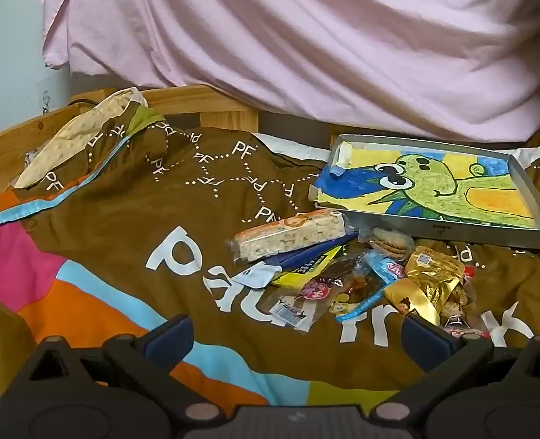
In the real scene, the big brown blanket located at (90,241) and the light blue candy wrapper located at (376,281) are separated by 32 cm, point to point.
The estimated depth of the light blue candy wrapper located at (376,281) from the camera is 34 cm.
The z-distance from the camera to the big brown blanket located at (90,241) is 31 cm.
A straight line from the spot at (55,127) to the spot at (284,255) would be 52 cm long.
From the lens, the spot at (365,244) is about 39 cm away.
